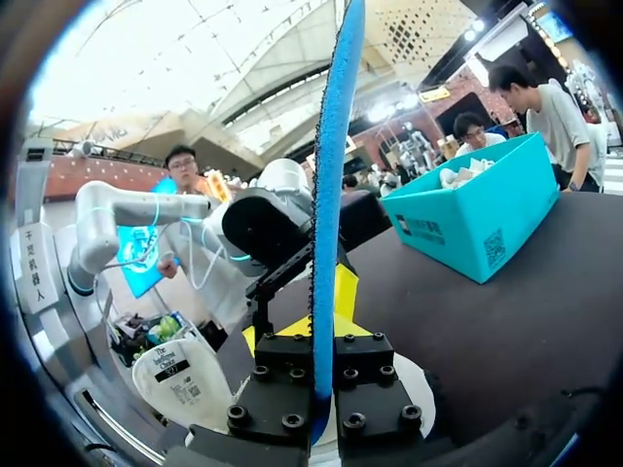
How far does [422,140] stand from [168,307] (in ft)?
17.454

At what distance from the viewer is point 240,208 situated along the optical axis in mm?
193

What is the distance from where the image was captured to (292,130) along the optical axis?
21.013ft

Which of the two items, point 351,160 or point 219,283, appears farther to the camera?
point 351,160

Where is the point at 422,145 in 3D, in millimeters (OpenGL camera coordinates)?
(2027, 1950, -3589)

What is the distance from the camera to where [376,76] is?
4794 millimetres

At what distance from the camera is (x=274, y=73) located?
4.131m

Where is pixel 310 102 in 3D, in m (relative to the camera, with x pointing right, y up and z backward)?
(-0.500, 4.523, -5.683)

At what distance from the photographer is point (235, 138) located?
18.139 feet

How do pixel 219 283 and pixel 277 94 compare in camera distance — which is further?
pixel 277 94

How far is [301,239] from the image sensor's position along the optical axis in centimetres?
21.2

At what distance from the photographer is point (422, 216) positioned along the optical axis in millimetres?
327

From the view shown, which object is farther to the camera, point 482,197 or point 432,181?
point 432,181

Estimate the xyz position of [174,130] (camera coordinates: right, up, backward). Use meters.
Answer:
(-3.720, 2.688, -3.514)

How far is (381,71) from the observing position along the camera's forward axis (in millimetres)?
4658

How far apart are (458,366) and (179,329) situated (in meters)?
2.202

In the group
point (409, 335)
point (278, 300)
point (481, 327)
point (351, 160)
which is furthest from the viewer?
point (351, 160)

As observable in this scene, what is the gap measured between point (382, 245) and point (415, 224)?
27.2 centimetres

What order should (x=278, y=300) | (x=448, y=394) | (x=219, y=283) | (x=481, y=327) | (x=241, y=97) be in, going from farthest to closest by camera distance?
(x=241, y=97) → (x=219, y=283) → (x=278, y=300) → (x=481, y=327) → (x=448, y=394)

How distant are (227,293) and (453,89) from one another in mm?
7176

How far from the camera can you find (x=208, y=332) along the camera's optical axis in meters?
2.170

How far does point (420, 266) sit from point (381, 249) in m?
0.244

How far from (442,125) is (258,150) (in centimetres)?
618.7
